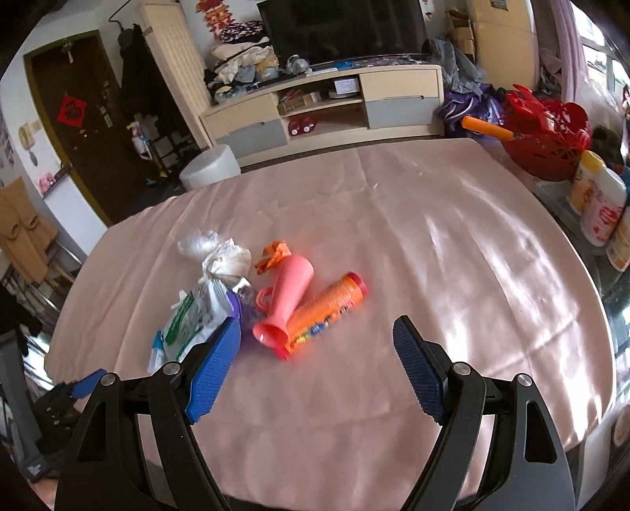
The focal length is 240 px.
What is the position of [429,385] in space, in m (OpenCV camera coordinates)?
(0.041, 0.045, 0.070)

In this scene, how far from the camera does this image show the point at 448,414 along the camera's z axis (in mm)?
56

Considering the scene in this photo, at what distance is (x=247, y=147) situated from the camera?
54.19 inches

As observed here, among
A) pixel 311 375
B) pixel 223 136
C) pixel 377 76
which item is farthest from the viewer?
pixel 223 136

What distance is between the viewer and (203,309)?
19.2 centimetres

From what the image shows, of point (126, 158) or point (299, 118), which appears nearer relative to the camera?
point (299, 118)

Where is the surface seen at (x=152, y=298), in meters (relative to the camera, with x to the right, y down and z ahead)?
(-0.237, 0.058, 0.294)

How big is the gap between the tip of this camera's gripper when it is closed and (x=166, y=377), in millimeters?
83

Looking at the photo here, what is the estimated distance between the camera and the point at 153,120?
1.449 meters

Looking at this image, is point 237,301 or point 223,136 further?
point 223,136

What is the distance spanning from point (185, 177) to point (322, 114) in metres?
0.950

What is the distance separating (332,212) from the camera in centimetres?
31.4

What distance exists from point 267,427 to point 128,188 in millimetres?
2389

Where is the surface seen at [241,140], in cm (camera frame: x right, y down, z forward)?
(-45.0, -73.5, 133.7)

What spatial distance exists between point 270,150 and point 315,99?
0.436 m

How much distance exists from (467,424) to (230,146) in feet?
5.328

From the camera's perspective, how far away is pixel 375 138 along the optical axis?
130.0cm

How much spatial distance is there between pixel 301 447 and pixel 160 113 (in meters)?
2.213

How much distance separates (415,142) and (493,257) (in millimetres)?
296

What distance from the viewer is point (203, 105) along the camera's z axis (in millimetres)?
1237

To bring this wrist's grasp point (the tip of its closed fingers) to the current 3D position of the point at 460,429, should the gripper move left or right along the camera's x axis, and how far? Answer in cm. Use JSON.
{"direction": "right", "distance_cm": 3.9}

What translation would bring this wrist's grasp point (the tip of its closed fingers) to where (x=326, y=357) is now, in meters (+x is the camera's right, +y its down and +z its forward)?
(0.009, 0.046, 0.062)

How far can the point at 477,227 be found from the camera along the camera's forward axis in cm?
23.3

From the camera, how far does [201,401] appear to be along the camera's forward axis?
67 millimetres

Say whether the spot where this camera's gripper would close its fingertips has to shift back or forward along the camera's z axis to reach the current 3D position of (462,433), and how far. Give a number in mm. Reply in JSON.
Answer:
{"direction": "back", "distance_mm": 87}

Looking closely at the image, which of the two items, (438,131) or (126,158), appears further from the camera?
(126,158)

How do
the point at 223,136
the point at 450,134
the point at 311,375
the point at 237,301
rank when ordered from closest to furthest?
the point at 311,375
the point at 237,301
the point at 450,134
the point at 223,136
